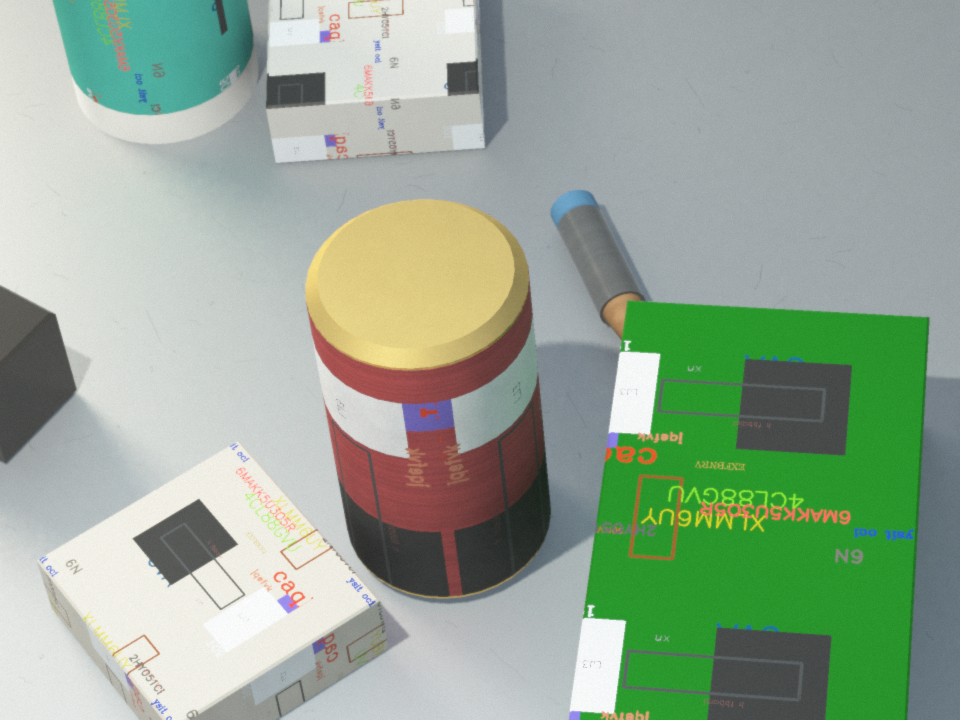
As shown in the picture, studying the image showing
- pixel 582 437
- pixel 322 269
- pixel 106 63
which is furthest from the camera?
pixel 106 63

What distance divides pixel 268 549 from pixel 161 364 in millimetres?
114

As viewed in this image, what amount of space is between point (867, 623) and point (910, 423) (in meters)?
0.075

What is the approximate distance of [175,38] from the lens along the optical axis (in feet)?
3.462

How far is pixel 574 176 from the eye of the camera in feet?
3.500

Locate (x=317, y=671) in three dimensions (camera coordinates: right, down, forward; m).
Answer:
(-0.050, 0.096, 0.925)

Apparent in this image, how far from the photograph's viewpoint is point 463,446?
892mm

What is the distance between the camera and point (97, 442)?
1005 millimetres

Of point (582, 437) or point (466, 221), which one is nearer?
point (466, 221)

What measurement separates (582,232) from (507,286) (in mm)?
158

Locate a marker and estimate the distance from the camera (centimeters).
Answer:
[596,256], 102.0 centimeters

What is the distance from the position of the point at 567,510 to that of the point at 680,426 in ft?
0.222

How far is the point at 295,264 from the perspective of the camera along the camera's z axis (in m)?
1.050

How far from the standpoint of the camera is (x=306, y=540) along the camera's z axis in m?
0.938

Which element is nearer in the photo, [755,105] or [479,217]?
[479,217]

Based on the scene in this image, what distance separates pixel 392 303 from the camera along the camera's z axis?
0.872 meters

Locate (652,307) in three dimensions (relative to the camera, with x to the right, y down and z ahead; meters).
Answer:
(0.055, -0.017, 0.952)

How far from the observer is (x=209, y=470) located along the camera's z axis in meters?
0.959

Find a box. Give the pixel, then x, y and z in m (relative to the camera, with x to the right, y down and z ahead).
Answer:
(214,598), at (-0.082, 0.073, 0.926)
